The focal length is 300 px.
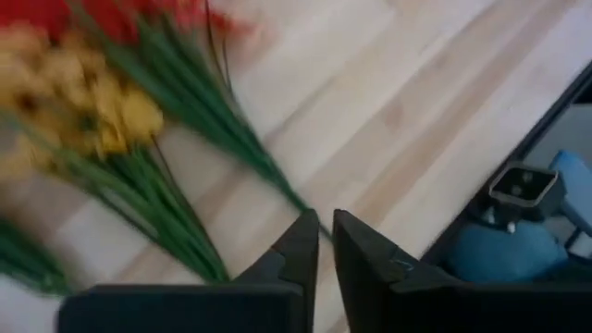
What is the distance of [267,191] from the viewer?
222mm

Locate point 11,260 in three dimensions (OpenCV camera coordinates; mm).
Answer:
(-158, 50, 163)

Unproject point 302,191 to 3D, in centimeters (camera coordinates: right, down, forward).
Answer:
(0.3, 1.7, 23.2)

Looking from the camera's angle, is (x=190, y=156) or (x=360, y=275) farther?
(x=190, y=156)

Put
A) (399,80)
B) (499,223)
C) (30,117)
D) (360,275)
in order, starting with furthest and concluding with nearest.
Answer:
(499,223)
(399,80)
(30,117)
(360,275)

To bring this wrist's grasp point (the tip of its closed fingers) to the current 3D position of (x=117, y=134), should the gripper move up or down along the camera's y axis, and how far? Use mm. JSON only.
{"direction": "up", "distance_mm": 36}

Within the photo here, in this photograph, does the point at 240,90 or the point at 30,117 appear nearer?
the point at 30,117

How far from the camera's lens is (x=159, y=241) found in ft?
0.65

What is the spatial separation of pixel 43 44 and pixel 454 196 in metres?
0.32

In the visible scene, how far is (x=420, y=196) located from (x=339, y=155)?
0.312ft

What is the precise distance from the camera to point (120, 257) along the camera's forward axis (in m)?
0.19

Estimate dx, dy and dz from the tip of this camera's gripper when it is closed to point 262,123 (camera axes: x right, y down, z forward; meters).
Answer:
(-0.036, -0.051, 0.103)

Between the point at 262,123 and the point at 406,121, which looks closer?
the point at 262,123

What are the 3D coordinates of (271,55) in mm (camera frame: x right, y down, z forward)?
(-19, -79, 208)

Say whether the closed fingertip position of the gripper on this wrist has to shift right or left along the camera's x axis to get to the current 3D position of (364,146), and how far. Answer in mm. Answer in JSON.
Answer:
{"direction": "right", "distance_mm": 44}

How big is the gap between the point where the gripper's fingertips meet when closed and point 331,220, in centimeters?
13.9

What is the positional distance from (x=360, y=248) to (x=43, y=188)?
0.630 feet

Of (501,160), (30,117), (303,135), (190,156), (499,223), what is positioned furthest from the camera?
(501,160)

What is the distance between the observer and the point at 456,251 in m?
0.30

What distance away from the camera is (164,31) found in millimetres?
165

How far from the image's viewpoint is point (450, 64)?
0.866 ft

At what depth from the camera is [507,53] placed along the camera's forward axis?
0.29 m

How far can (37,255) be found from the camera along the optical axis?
17.1 centimetres

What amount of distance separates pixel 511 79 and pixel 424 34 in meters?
0.12

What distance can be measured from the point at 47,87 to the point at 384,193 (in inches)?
9.22

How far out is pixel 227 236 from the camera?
217mm

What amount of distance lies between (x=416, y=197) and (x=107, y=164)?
0.24 meters
